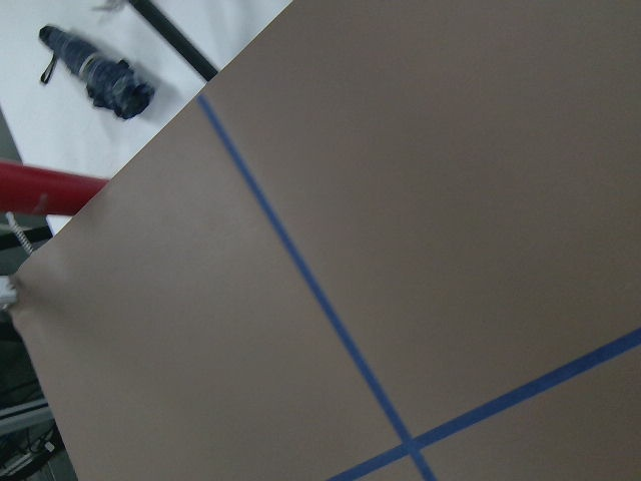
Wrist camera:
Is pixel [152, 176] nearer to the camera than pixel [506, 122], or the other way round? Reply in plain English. Of the two, pixel [506, 122] and pixel [152, 176], the one nearest the camera is pixel [506, 122].
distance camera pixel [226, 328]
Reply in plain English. The z-distance from the camera to pixel [226, 328] is 46.2 centimeters.
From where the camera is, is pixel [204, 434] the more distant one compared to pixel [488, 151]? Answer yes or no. yes
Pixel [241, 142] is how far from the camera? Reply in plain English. The z-distance from the camera to pixel [241, 142] is 46.1 centimeters.
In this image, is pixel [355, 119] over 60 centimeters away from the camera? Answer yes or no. no
